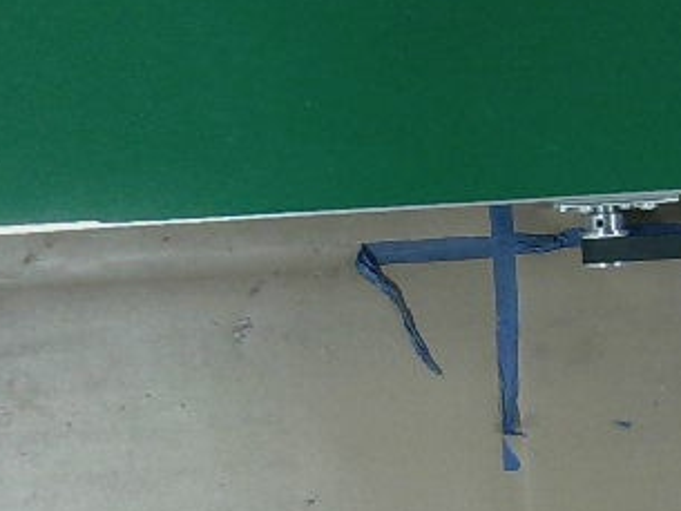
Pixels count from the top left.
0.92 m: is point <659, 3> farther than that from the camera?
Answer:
No.
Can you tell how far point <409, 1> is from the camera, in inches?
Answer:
~15.3 in.
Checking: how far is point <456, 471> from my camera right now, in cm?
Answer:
~46.0 cm.
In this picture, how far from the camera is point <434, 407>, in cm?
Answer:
~46.1 cm.
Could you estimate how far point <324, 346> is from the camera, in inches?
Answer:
~18.3 in.
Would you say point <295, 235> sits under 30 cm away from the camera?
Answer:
No.
